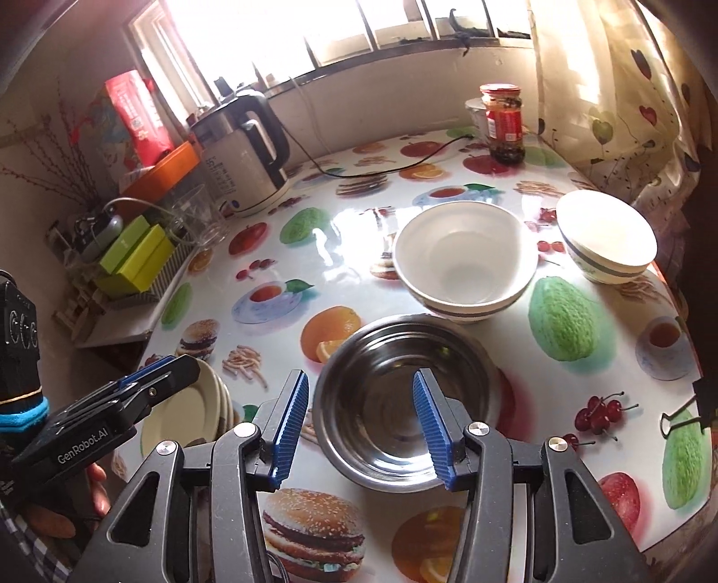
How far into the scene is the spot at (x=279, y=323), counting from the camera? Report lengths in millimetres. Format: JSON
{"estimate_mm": 305}
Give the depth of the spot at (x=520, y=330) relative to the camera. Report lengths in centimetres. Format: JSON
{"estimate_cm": 20.9}
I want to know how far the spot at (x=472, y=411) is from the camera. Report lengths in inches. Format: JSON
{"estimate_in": 6.6}
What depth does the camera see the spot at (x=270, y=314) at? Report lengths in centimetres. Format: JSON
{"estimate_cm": 31.9}
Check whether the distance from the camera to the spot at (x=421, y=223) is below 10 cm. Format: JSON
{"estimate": false}
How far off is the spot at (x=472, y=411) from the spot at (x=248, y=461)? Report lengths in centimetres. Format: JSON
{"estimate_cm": 15.4}
